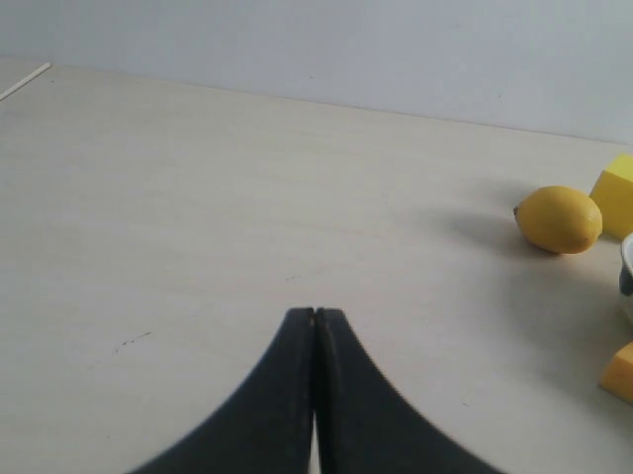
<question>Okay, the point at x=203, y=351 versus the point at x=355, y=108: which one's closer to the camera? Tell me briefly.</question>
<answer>The point at x=203, y=351 is closest.</answer>
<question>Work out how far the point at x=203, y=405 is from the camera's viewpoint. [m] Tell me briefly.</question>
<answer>The depth is 0.285 m.</answer>
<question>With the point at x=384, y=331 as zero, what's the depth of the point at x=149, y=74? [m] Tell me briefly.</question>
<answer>0.339 m more distance.</answer>
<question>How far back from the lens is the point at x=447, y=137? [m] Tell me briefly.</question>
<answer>Depth: 0.626 m.</answer>
